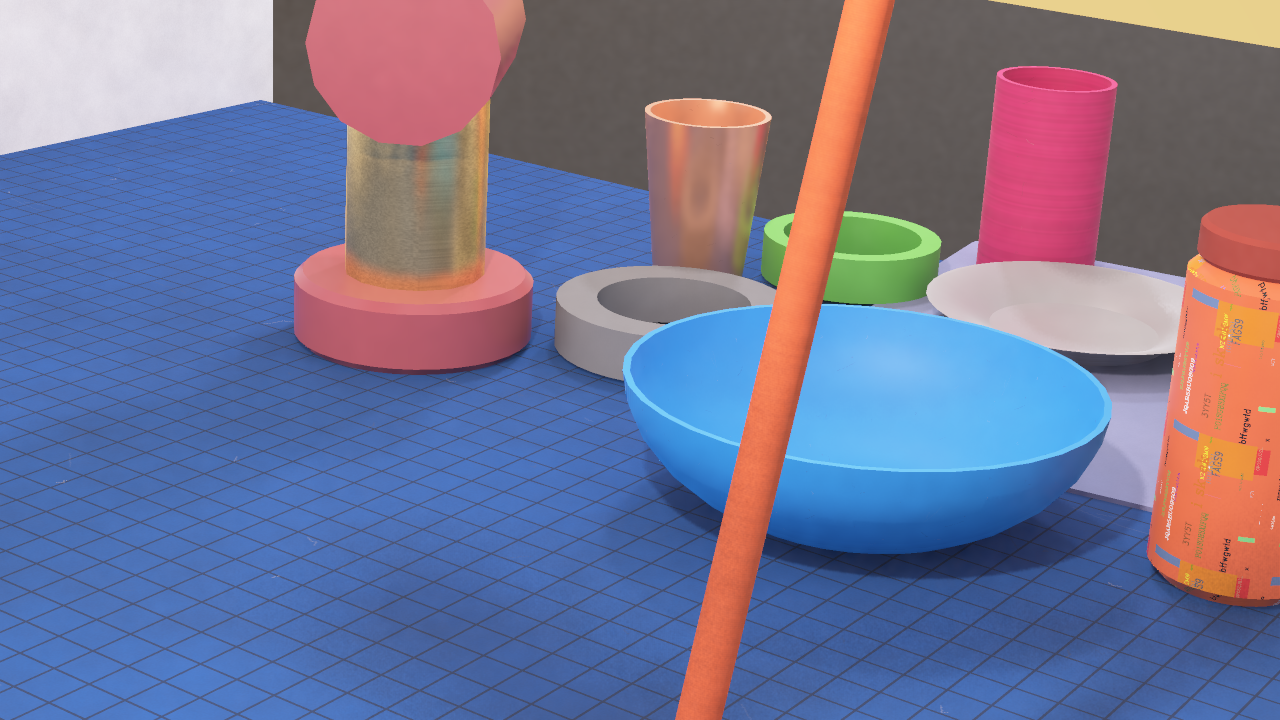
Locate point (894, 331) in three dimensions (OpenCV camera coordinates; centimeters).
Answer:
(11.4, -1.3, 99.8)

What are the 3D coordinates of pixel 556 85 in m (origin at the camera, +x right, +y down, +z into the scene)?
(-0.176, -0.579, 4.703)

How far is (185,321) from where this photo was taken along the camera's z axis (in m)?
1.105

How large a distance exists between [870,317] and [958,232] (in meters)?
2.834

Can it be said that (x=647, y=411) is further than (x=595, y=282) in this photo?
No

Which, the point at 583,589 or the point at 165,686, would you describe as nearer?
the point at 165,686

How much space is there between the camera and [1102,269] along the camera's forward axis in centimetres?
121.5

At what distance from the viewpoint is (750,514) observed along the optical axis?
1.863ft

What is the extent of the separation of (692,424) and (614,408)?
0.079 m

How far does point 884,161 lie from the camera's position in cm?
423.5

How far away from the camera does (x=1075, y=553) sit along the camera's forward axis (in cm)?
89.7

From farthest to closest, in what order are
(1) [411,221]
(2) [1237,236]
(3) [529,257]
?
(3) [529,257], (1) [411,221], (2) [1237,236]

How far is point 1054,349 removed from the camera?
1.092m

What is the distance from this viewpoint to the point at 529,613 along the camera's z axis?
2.682ft

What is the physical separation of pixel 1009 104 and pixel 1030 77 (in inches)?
1.96

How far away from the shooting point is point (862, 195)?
13.085ft

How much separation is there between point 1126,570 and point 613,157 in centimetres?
330.5

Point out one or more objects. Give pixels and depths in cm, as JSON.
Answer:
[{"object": "mug", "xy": [1046, 165], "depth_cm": 121.4}, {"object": "plate", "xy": [1066, 308], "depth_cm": 118.6}]
